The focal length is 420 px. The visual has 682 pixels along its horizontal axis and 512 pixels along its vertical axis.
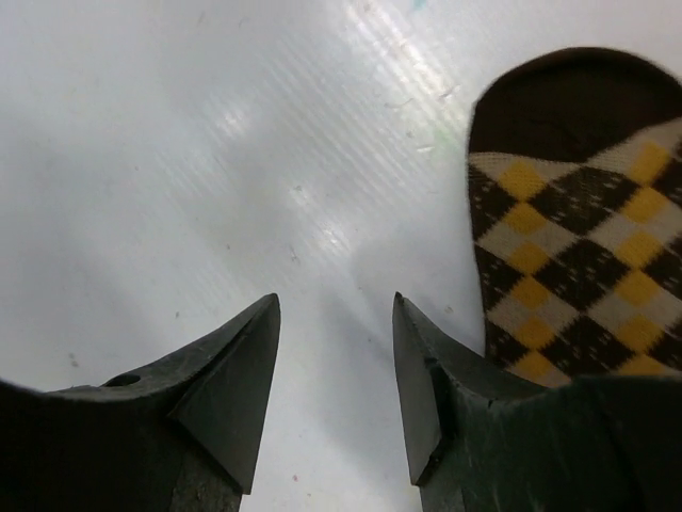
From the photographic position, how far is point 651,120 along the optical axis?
5.33 inches

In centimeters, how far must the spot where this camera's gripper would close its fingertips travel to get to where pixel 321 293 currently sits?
4.9

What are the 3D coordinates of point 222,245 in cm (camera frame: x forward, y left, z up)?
(20.7, 6.3, 0.4)

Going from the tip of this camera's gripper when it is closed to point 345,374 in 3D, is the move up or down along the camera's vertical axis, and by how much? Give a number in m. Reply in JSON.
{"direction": "down", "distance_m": 0.040}

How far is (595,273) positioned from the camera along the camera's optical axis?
15.5 cm

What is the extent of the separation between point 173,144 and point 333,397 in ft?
0.48

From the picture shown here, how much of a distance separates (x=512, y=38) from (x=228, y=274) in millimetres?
161

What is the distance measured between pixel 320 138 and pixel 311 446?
0.504 feet

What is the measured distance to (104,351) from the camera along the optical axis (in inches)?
9.45

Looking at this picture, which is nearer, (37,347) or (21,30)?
(21,30)

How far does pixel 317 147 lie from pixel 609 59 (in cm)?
11.2

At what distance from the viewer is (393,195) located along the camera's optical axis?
0.18 metres

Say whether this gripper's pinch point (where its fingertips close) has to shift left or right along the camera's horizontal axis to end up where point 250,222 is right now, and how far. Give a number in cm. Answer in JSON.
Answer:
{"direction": "left", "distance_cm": 4.2}

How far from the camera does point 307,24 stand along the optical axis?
0.18 m

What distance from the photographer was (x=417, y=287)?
7.30 inches

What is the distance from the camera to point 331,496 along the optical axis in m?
0.22

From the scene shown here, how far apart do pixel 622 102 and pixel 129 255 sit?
230 mm

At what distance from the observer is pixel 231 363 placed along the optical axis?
0.303 ft

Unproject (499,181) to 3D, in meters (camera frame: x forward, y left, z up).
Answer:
(0.155, -0.056, 0.027)

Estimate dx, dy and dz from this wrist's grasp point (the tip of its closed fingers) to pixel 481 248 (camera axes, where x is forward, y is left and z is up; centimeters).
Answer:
(1.7, -5.7, 2.1)

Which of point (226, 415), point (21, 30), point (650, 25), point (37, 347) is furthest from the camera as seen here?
point (37, 347)

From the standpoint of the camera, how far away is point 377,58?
17.2 cm

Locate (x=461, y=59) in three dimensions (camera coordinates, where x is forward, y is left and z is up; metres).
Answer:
(0.164, -0.044, 0.076)

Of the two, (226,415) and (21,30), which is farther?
(21,30)

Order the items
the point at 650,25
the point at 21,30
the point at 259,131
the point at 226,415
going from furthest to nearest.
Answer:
the point at 21,30
the point at 259,131
the point at 650,25
the point at 226,415

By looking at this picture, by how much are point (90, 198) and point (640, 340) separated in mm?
265
